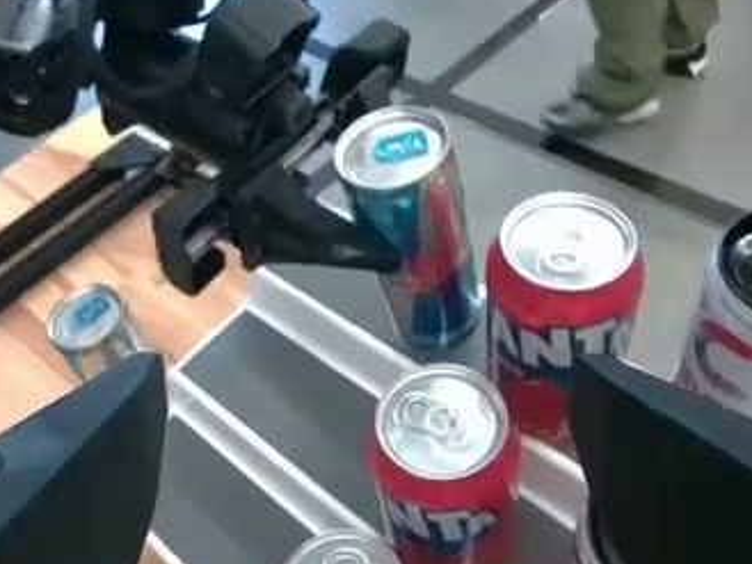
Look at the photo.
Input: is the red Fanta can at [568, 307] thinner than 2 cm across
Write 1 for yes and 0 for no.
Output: 0
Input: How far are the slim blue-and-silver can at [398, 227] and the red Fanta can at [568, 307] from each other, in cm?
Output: Straight line: 8.0 cm.
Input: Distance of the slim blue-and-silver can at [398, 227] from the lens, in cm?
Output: It's about 33.2 cm away.
